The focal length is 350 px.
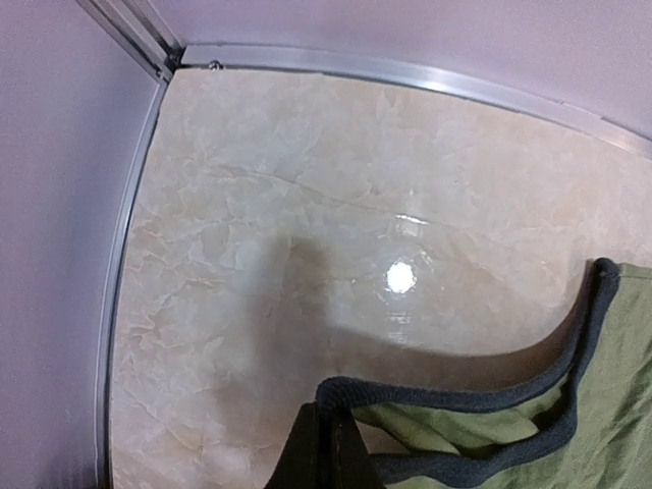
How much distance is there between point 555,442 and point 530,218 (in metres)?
0.162

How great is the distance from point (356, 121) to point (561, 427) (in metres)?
0.262

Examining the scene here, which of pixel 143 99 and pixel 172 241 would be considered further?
pixel 143 99

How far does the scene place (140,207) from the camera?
0.784 feet

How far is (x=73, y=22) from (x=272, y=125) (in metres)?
0.178

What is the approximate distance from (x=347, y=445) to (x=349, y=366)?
0.151 m

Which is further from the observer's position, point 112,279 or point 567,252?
point 112,279

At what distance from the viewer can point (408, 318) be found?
0.706 ft

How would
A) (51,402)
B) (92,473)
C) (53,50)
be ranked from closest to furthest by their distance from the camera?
(53,50)
(51,402)
(92,473)

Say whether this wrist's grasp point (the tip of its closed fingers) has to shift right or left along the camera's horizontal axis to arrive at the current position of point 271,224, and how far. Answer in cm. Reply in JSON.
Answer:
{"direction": "left", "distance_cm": 3.5}

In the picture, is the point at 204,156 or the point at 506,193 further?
the point at 204,156

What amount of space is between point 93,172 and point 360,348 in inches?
9.90

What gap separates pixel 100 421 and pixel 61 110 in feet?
0.839

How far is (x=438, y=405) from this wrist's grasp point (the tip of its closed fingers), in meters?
0.109

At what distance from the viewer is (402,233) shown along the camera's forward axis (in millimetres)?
221

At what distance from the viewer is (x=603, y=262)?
0.199 metres

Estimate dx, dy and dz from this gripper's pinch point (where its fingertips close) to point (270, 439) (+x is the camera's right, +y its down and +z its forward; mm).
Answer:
(-37, 88, 121)

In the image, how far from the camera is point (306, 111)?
23.6 centimetres

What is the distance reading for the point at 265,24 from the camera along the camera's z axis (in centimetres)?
23.1

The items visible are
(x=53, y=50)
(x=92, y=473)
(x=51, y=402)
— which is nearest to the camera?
(x=53, y=50)

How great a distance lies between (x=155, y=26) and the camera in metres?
0.233

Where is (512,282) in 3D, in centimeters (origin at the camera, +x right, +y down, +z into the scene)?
(12.9, 3.0, 21.1)

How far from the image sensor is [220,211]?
0.234 m

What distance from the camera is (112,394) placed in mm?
226

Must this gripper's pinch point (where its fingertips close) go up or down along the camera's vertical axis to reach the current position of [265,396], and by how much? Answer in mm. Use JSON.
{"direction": "down", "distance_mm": 55}

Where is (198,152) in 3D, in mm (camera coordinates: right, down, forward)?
(-93, -64, 240)

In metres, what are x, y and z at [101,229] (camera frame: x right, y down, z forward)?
(-0.192, -0.008, 0.257)
